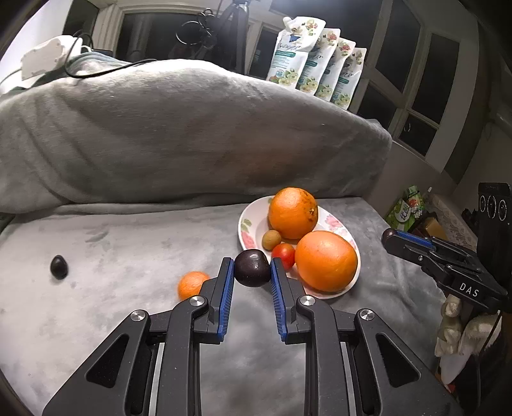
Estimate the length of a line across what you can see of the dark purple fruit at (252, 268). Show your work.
Real size ≈ 2.4 cm
Endpoints: (252, 249), (252, 287)
Size in pixels = 287 − 249 = 38 px
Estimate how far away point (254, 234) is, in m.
0.256
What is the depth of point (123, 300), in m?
0.154
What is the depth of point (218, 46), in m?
0.247
